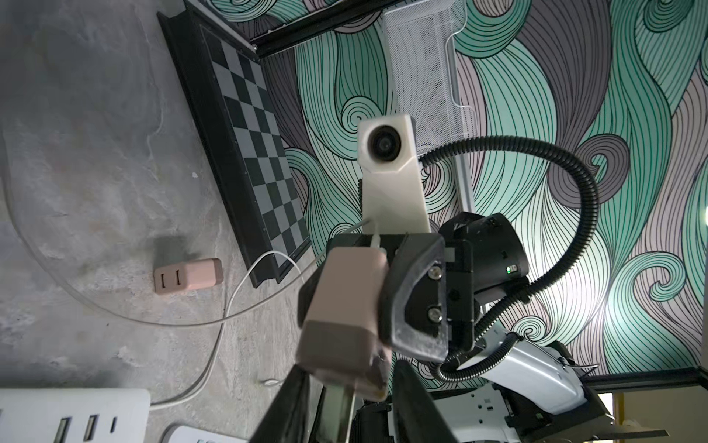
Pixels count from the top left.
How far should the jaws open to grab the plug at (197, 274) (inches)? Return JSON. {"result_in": 0.9}
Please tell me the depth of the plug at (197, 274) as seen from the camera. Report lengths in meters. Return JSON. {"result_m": 0.235}
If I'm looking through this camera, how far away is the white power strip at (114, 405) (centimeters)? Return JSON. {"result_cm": 16.3}
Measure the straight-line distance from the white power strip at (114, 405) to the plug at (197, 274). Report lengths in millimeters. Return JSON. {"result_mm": 99}
